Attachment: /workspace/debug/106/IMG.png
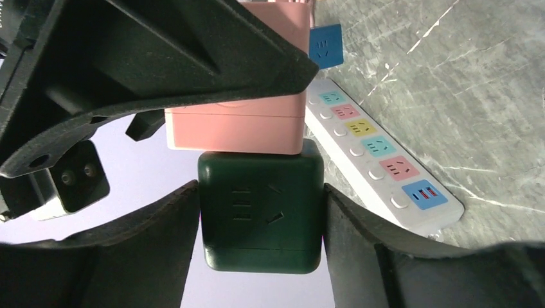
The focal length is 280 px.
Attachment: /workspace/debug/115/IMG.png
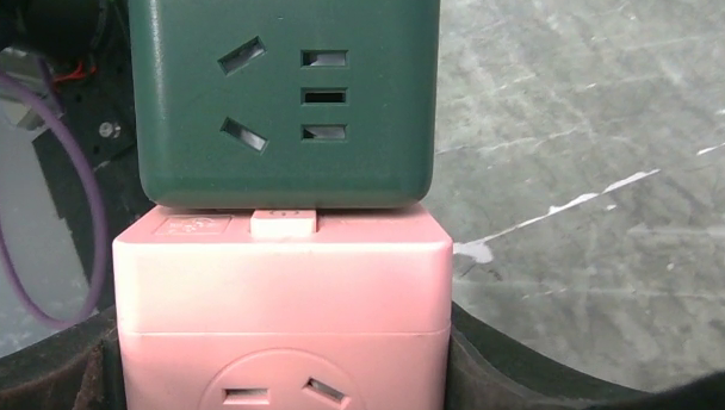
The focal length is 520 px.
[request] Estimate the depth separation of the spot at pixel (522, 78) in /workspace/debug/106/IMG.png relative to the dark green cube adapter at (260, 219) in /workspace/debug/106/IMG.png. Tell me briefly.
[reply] 7.5 centimeters.
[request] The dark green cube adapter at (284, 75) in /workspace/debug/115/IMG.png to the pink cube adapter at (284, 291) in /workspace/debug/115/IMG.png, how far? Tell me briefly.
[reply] I get 3.7 centimeters.
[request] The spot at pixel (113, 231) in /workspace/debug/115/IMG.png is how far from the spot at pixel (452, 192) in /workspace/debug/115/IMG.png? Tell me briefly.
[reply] Somewhere around 23.0 centimeters.
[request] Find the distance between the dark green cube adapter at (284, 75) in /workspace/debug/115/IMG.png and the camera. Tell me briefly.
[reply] I'd estimate 8.8 centimeters.
